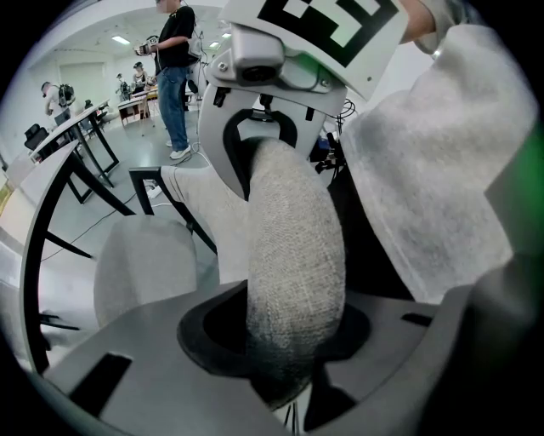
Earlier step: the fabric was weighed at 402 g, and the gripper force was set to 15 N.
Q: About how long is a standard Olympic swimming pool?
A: 50 metres
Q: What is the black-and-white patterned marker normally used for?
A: Tracking position with a camera
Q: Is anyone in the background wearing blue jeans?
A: Yes
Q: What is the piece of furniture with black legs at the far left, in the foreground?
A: A table
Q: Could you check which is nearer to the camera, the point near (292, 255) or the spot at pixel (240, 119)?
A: point near (292, 255)
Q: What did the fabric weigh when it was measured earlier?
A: The fabric weighed 402 g.
